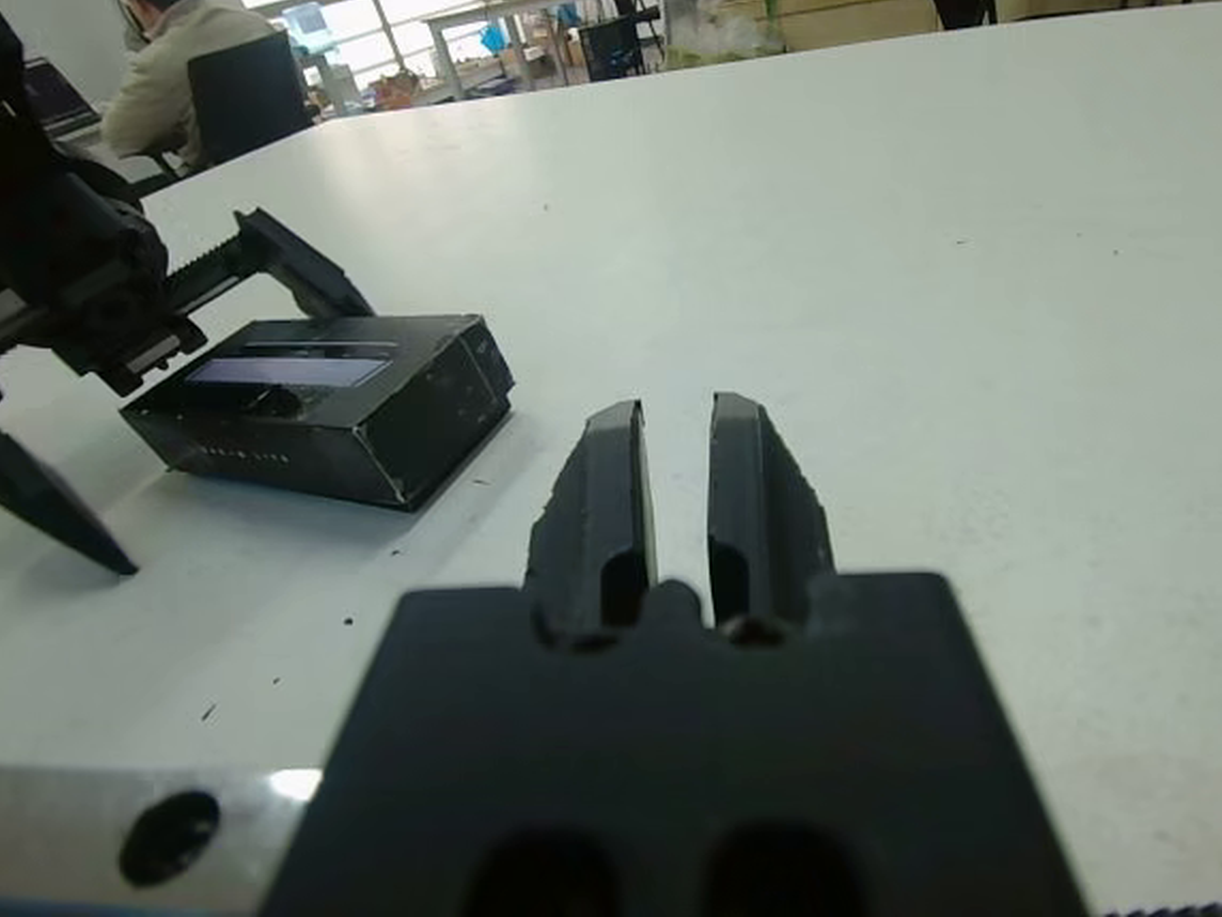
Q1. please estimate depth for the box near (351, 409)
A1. 165 mm.

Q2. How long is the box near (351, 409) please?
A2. Approximately 127 mm.

